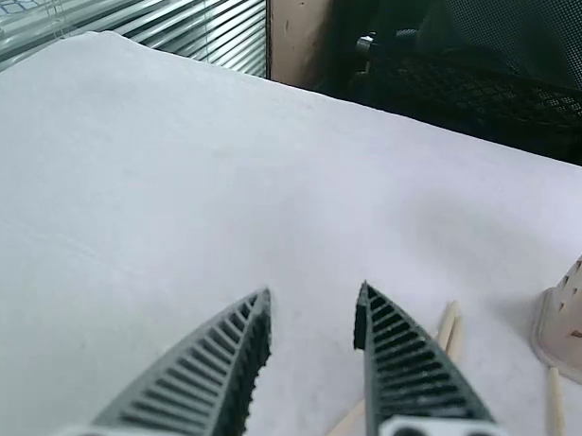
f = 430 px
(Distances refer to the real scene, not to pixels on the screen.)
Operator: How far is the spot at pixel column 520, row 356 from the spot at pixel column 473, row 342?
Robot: 2.8 cm
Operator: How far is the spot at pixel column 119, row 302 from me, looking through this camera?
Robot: 28.2 cm
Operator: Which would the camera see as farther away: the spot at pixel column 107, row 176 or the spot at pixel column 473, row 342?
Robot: The spot at pixel column 107, row 176
